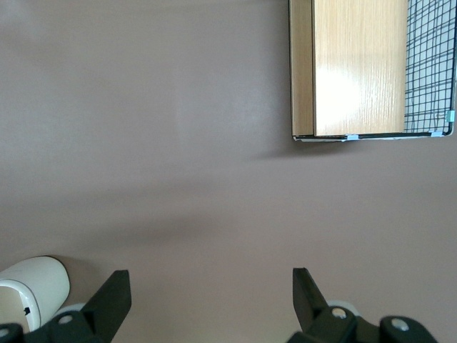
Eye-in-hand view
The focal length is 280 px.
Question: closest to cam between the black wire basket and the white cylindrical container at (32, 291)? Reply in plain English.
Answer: It looks like the black wire basket is nearer.

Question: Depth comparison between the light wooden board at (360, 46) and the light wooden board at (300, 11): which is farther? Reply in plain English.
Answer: The more distant is the light wooden board at (300, 11).

